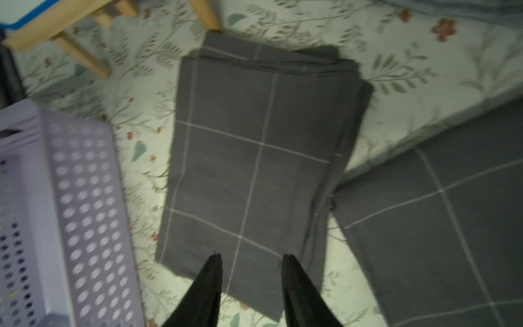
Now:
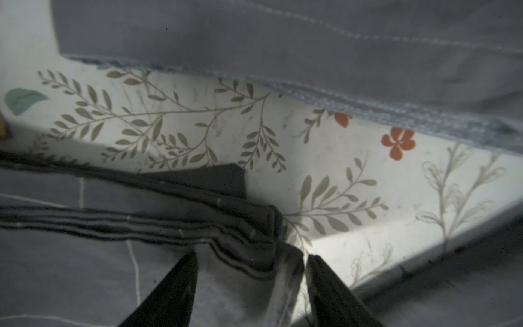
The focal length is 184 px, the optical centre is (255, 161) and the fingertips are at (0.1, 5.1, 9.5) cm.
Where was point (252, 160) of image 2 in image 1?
[344, 45]
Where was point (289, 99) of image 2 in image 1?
[373, 9]
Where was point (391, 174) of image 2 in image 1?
[438, 52]
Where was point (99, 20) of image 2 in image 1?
out of view
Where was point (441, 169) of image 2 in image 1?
[477, 47]
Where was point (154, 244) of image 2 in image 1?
[289, 74]
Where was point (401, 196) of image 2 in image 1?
[446, 67]
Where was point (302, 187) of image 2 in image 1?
[374, 61]
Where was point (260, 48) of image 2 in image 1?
out of view
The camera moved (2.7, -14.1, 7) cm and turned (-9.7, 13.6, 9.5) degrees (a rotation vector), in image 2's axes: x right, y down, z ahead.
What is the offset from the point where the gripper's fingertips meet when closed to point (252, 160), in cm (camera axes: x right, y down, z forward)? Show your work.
Same point in image 1: (344, 45)
Lens distortion: small, but non-square pixels can throw off triangulation
Estimated depth ~ 9.8 cm
Right of the camera = (x - centre x) * depth / focal length = (252 - 255) * 9.8 / 184 = -0.2 cm
Down from the camera = (y - centre y) * depth / focal length = (160 - 161) * 9.8 / 184 = -0.1 cm
Offset = (right, down, depth) - fingertips = (-0.2, -0.1, 9.8) - (0.1, 5.1, 9.5) = (-0.3, -5.2, 0.3) cm
Is that point where the fingertips would close? no
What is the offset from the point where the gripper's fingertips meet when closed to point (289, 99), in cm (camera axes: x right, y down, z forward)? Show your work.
Same point in image 1: (373, 9)
Lens distortion: small, but non-square pixels can throw off triangulation
Estimated depth ~ 9.0 cm
Right of the camera ~ 1.7 cm
Down from the camera ~ -2.8 cm
Offset = (right, down, depth) - fingertips = (1.7, -2.8, 9.0) - (0.1, 5.1, 9.5) = (1.6, -7.9, -0.5) cm
Is that point where the fingertips would close? no
